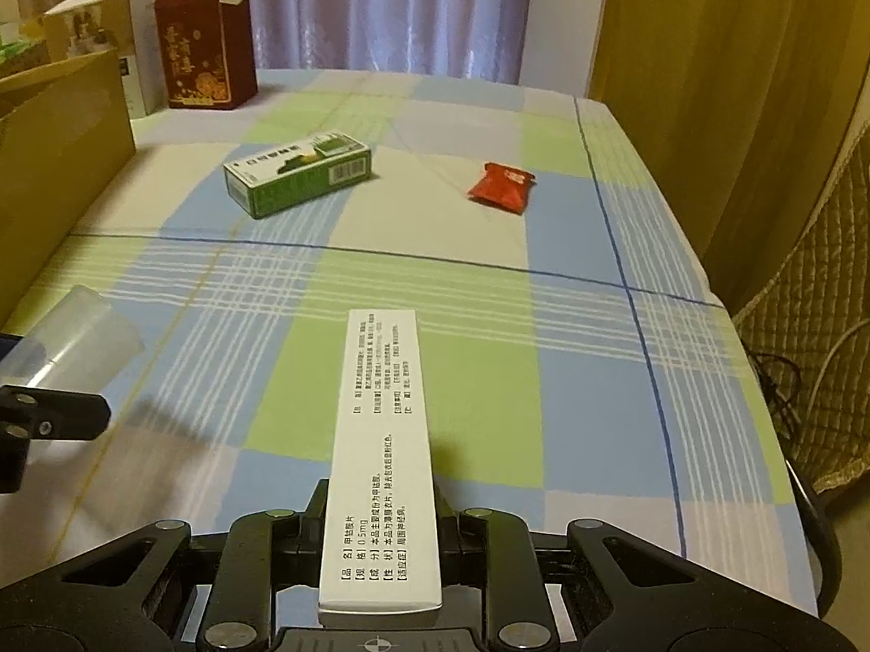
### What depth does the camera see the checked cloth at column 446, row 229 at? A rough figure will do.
37 centimetres

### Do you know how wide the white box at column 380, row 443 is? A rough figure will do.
2 centimetres

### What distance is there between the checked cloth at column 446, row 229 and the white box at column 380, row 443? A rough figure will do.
29 centimetres

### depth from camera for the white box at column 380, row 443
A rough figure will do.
11 centimetres

